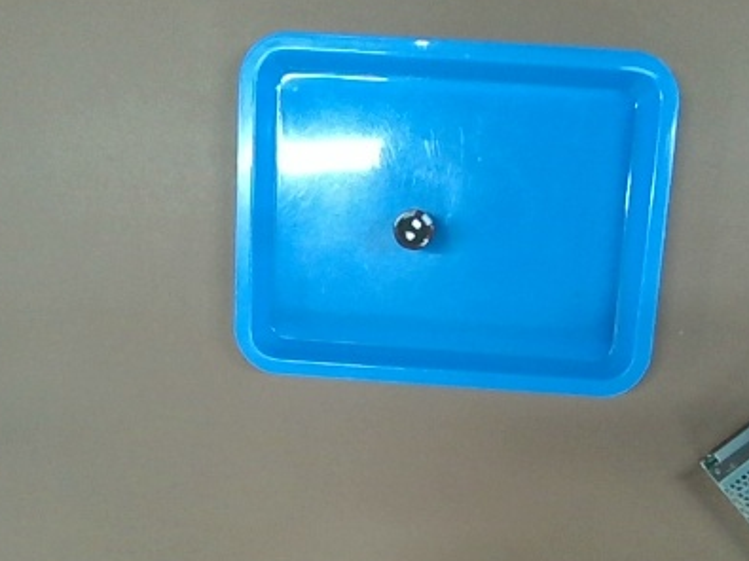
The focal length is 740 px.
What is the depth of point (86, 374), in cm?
63.2
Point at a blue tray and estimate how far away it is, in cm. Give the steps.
Pixel: (448, 366)
Edge pixels: (236, 199), (666, 227)
Apparent size = √((666 - 236)² + (227 - 199)²) = 431 px
Real size ≈ 33.5 cm
Distance = focal length · real size / apparent size = 740 · 33.5 / 431 = 57.5 cm
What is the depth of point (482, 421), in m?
0.628
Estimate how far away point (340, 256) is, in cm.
60.6
